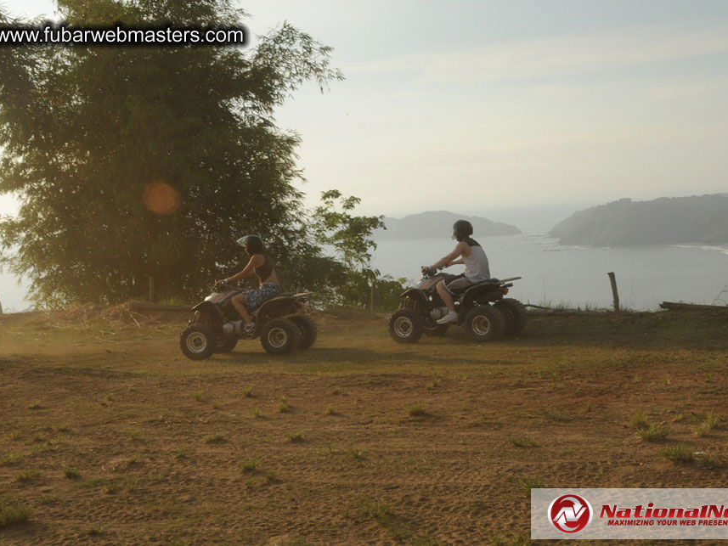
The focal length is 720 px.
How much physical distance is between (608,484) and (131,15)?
20.6m

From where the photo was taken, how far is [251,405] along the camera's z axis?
7.63 metres

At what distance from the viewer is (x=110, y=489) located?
502 cm

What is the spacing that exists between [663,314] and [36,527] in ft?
37.2

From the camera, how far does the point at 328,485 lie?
4974mm

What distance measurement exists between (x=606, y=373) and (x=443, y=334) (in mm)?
4597

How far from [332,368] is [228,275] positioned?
558 inches

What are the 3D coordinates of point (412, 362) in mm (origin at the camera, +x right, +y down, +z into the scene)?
(689, 1272, 10284)

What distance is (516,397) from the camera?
292 inches

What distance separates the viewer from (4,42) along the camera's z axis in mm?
20906

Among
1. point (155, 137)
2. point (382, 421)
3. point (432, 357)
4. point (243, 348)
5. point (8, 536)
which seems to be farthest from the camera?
point (155, 137)

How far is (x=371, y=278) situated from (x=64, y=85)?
14.7m

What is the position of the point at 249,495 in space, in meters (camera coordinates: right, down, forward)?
(-0.77, 1.50, 4.86)

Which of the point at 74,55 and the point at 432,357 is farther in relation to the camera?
the point at 74,55

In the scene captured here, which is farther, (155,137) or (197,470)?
(155,137)

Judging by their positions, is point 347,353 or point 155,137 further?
point 155,137

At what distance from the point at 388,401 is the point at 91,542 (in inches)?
151

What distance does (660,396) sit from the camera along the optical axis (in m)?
7.10

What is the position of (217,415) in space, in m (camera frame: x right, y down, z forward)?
(-1.46, 1.42, 7.17)

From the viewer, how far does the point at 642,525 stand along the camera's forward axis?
4.15 metres

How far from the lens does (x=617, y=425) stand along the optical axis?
6.14 m

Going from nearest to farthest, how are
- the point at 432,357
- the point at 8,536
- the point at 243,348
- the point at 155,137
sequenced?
the point at 8,536, the point at 432,357, the point at 243,348, the point at 155,137

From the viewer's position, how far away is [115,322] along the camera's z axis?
1672 cm
